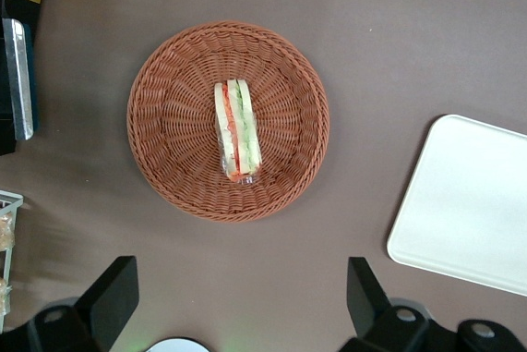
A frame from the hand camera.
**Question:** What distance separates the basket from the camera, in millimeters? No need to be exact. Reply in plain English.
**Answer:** Roughly 574 millimeters.

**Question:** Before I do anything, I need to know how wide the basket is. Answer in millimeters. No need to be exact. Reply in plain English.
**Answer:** I'd estimate 294 millimeters.

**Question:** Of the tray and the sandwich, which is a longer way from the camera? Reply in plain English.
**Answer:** The more distant is the tray.

